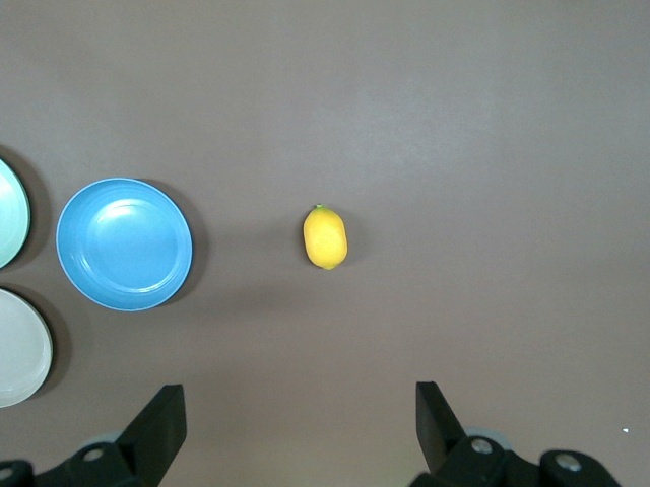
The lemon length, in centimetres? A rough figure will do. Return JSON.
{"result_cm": 9}
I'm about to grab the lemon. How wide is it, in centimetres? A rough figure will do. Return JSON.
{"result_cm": 6}
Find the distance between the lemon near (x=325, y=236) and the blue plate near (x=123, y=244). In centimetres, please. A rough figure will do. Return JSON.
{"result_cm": 31}
